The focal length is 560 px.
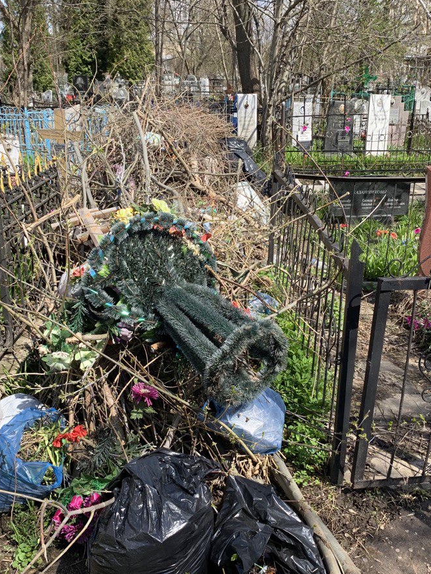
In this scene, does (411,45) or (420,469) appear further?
(411,45)

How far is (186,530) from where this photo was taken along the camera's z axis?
2180 mm

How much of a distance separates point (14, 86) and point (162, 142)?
43.7 ft

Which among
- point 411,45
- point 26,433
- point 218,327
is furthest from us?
point 411,45

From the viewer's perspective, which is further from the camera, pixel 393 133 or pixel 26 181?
pixel 393 133

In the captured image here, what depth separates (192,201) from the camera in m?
5.86

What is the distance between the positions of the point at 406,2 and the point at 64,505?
11477 millimetres

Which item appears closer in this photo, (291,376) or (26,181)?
(291,376)

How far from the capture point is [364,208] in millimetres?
8795

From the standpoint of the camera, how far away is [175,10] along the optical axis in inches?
784

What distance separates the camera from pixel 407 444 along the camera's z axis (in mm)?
3600

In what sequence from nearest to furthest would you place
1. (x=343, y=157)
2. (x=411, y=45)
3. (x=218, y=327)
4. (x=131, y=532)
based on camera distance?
(x=131, y=532) → (x=218, y=327) → (x=343, y=157) → (x=411, y=45)

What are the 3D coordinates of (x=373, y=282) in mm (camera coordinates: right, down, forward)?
(1651, -49, 5869)

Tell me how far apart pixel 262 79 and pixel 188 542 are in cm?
1012

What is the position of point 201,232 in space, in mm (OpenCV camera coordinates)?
(-94, -360, 3701)

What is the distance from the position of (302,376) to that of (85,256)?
191 centimetres

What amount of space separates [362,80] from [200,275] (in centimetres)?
2036

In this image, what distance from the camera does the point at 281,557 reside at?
2.32 m

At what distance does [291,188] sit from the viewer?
4981 millimetres

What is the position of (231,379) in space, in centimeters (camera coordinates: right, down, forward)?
(7, 40, 240)

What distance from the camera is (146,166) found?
510cm

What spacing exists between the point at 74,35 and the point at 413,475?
27.8m

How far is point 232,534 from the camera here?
7.68 feet
